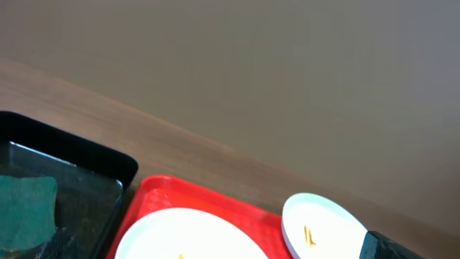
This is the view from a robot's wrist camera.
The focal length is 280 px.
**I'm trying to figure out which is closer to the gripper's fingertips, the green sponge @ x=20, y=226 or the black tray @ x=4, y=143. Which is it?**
The green sponge

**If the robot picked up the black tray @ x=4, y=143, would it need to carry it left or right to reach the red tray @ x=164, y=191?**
Right

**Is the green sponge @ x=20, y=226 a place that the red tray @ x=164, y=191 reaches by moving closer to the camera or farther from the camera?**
Closer

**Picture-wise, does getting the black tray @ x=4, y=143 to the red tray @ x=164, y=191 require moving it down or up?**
Down

